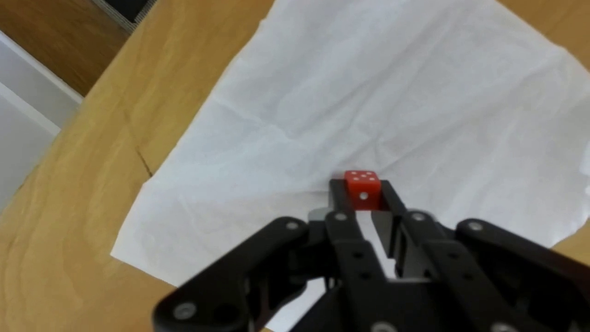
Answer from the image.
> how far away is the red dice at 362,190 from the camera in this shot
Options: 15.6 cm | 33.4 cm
15.6 cm
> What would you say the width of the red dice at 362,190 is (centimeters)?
1.5 cm
